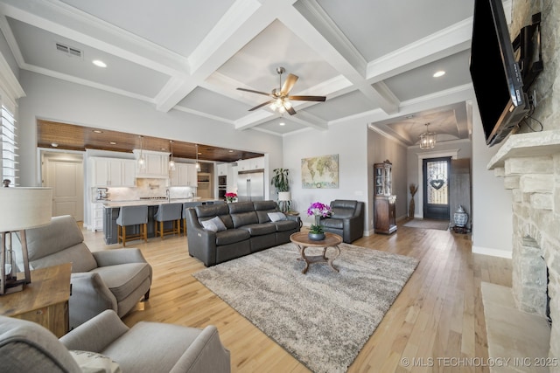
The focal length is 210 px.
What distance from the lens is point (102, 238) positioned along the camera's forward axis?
5375 millimetres

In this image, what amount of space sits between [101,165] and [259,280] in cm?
667

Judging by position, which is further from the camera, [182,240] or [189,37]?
[182,240]

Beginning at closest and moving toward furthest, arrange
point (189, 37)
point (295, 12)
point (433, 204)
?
point (295, 12), point (189, 37), point (433, 204)

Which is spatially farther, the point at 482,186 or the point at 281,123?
the point at 281,123

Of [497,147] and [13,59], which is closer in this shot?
[13,59]

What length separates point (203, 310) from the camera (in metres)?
2.19

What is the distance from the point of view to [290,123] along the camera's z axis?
5.99 m

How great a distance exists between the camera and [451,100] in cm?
396

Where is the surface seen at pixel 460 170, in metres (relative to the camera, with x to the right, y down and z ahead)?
(5.12, -0.45, 5.87)

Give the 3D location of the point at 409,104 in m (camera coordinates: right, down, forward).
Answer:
(2.83, -1.79, 4.51)

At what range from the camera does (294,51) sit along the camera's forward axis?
2840mm

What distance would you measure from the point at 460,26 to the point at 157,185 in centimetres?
857

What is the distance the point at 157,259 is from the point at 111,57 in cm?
318

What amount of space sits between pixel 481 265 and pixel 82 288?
5006mm

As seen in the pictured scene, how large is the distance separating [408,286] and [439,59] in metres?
3.23

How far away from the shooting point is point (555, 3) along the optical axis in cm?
115

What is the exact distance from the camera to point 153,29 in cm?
243

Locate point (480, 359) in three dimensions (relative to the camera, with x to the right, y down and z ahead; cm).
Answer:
(151, 131, 156)

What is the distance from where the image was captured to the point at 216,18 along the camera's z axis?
2301mm

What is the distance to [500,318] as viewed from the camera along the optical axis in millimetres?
1705

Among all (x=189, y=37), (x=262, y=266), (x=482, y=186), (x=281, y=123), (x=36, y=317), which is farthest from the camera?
(x=281, y=123)

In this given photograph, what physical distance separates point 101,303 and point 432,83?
212 inches
